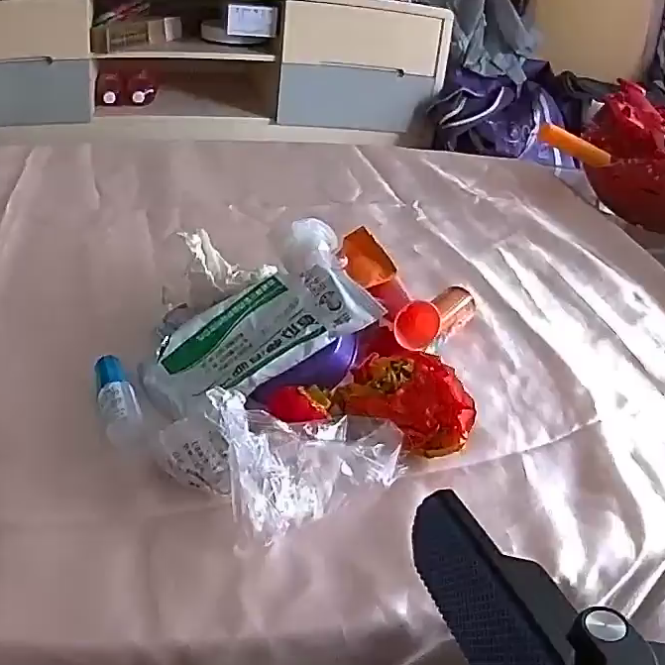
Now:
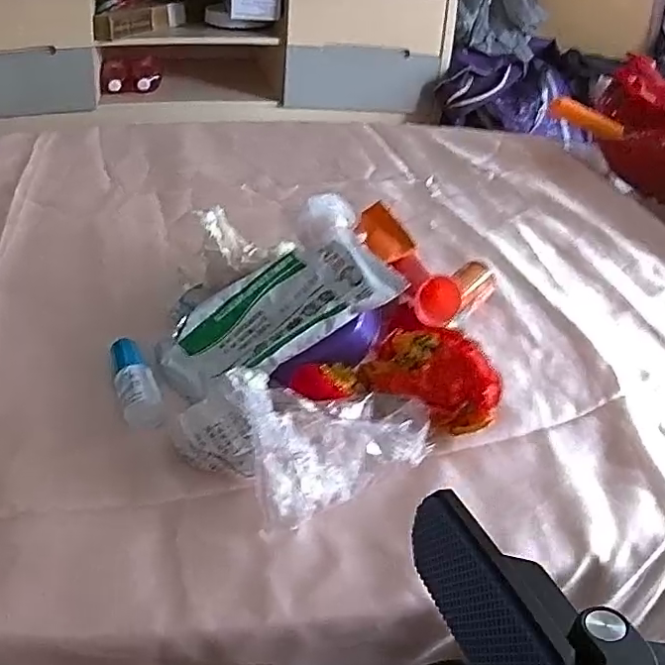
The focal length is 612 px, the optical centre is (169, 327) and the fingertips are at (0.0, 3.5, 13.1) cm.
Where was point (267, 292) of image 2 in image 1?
[248, 315]
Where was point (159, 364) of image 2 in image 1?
[141, 382]
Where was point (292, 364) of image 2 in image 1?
[271, 385]
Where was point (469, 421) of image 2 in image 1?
[442, 445]
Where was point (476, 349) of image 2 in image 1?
[451, 374]
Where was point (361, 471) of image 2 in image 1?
[334, 491]
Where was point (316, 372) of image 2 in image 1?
[294, 393]
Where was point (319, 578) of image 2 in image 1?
[291, 594]
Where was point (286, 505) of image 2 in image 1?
[261, 522]
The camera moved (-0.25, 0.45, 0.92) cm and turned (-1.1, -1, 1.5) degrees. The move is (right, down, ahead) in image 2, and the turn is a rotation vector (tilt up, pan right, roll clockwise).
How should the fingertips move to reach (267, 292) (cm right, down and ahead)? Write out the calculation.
Same point in image 1: (248, 315)
Lens distortion: small
Without the rotation = (248, 315) rotated by (1.1, 1, -1.5) degrees = (258, 301)
Disparity in x = 258 - 267 = -9 px, too small to triangulate
Depth: about 30.9 cm
Right of the camera = (x - centre x) * depth / focal length = (267 - 169) * 30.9 / 612 = 4.9 cm
Down from the camera = (y - centre y) * depth / focal length = (292 - 327) * 30.9 / 612 = -1.8 cm
Offset = (right, down, depth) - fingertips = (4.9, -1.8, 30.9) - (0.0, 3.5, 13.1) = (4.9, -5.3, 17.8) cm
Between the fingers? no
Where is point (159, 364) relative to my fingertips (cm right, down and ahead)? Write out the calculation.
Same point in image 1: (141, 382)
Lens distortion: small
Without the rotation = (141, 382) rotated by (1.1, 1, -1.5) degrees = (153, 371)
Disparity in y = 371 - 364 = 7 px, too small to triangulate
Depth: about 31.2 cm
Right of the camera = (x - centre x) * depth / focal length = (159 - 169) * 31.2 / 612 = -0.5 cm
Down from the camera = (y - centre y) * depth / focal length = (364 - 327) * 31.2 / 612 = 1.9 cm
Offset = (right, down, depth) - fingertips = (-0.5, 1.9, 31.2) - (0.0, 3.5, 13.1) = (-0.5, -1.6, 18.1) cm
Between the fingers? no
